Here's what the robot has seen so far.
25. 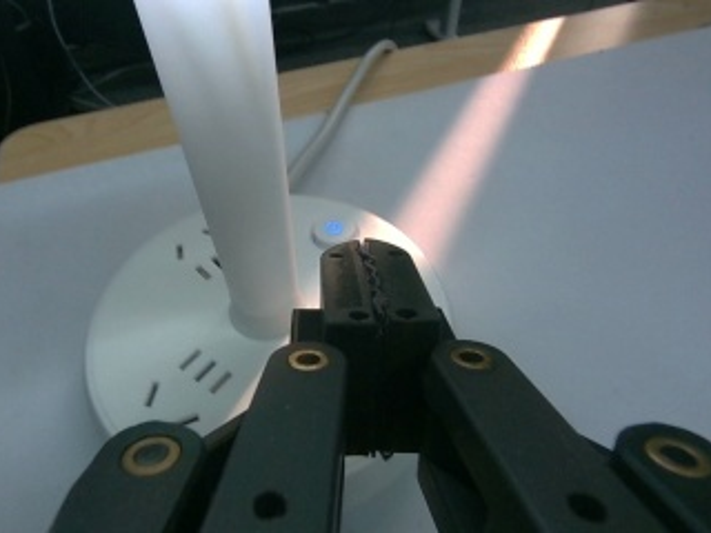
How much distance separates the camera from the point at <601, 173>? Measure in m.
around 0.249 m
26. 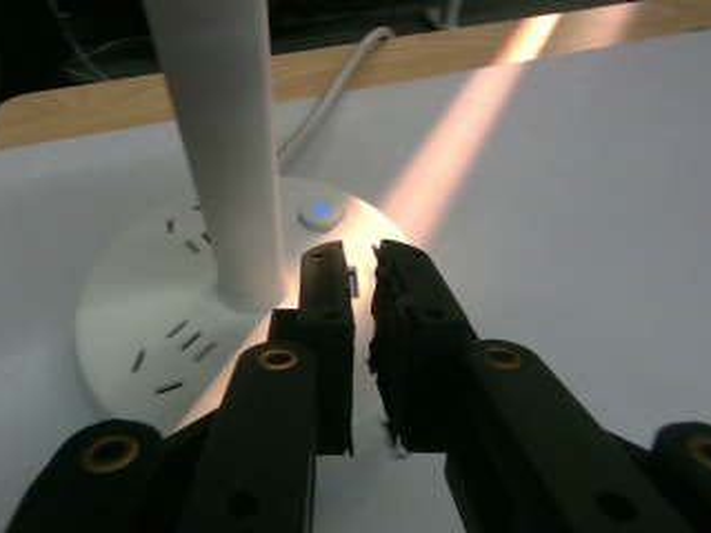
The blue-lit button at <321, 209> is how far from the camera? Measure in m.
around 0.181 m
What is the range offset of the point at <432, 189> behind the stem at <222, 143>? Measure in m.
around 0.135 m
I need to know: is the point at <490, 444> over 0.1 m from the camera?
nope
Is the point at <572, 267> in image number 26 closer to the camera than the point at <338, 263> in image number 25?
nope
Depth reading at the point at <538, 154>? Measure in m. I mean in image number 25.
around 0.259 m
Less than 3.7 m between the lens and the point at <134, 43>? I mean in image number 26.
yep
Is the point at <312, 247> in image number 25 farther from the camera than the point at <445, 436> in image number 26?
yep
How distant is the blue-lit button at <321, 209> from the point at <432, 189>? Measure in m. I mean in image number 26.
around 0.079 m
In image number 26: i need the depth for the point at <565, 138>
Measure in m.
around 0.274 m
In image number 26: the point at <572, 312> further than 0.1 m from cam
yep
